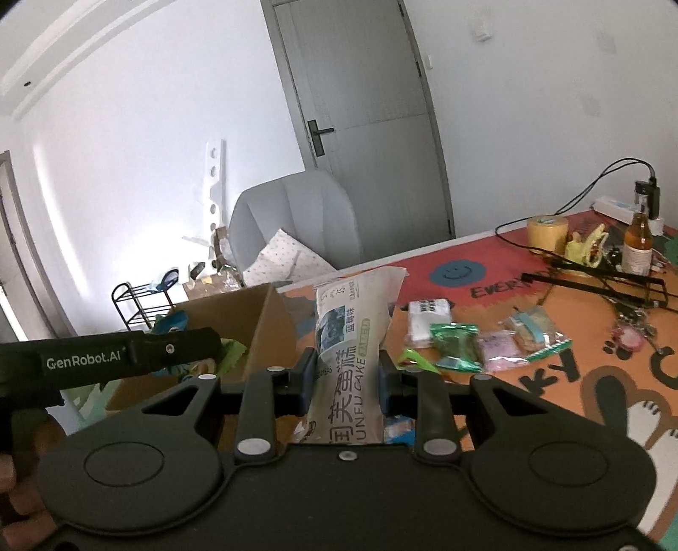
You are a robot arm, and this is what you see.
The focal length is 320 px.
Q1. camera to the box at (263, 326) distance pls
Reply in plain English.
A1. The camera is separated from the box at (263, 326) by 30.6 cm.

Q2. Which sits further from the lens, the tall white cake bag at (354, 339) or pixel (450, 320)? Reply in plain English.
A2. Comparing pixel (450, 320) with the tall white cake bag at (354, 339), the object at greater depth is pixel (450, 320).

Q3. What's the camera depth reading for the colourful mat at (552, 382)? Reply in plain English.
A3. The camera sees the colourful mat at (552, 382) at a depth of 24.9 cm.

Q4. Give me the range from the camera to pixel (184, 292). Reply in plain English.
A4. The scene depth at pixel (184, 292) is 198.7 cm.

Q5. So how far away from us is the yellow tape roll at (547, 231) in this picture? Reply in plain English.
A5. The scene depth at the yellow tape roll at (547, 231) is 44.4 cm.

Q6. Is pixel (275, 110) or is pixel (97, 359) the farther one from the camera? Reply in plain English.
A6. Between pixel (97, 359) and pixel (275, 110), the one that lies farther from the camera is pixel (275, 110).

Q7. What's the depth to the door at (373, 118)? Reply in plain English.
A7. From where the picture was taken, the door at (373, 118) is about 180.1 cm away.

Q8. How far does pixel (508, 122) lie from the point of view of this shot? Reply in plain English.
A8. The camera's distance to pixel (508, 122) comes out to 104.4 cm.

